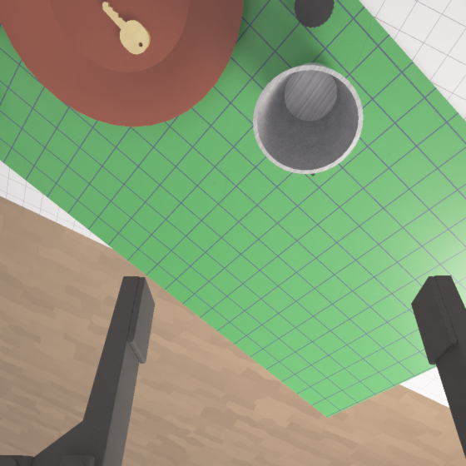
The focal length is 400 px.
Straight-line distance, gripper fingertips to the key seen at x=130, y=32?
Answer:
327 mm
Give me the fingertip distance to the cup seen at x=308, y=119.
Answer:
281 mm
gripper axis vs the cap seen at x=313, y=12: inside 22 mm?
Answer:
no
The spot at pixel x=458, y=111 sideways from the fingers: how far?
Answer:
right: 179 mm
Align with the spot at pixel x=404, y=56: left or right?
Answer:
right
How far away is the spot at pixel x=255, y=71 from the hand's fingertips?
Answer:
290 mm
